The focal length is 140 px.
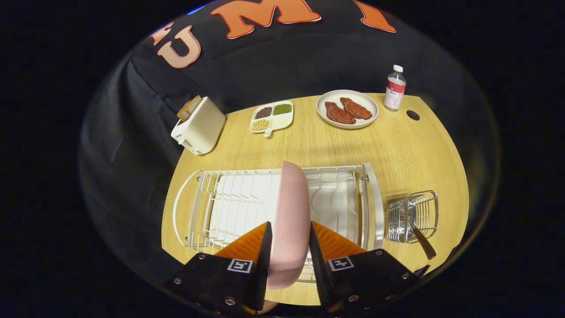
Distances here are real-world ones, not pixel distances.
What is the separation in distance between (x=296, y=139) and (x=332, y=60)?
1.199 ft

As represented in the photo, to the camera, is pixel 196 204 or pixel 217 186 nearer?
pixel 196 204

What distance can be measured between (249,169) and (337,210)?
254mm

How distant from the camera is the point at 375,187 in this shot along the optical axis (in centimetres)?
16.6

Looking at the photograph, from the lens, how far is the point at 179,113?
0.361m

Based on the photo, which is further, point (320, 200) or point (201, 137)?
point (201, 137)

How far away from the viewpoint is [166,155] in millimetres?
681

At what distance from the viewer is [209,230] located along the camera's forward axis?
0.316 m

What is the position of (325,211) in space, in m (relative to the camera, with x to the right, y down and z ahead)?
(0.076, 0.107, 0.266)

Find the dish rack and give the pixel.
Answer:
(230, 207)

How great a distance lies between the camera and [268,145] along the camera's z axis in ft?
1.345

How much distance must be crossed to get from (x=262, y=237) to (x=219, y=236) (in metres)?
0.283

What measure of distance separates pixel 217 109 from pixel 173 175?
0.387 metres

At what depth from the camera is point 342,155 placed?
0.329 metres

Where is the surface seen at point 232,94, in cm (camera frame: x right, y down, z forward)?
(-25.7, -37.8, 56.7)

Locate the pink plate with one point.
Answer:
[291, 212]

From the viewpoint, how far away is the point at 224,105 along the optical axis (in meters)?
0.644

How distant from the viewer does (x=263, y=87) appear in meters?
0.521

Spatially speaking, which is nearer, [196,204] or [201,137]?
[196,204]
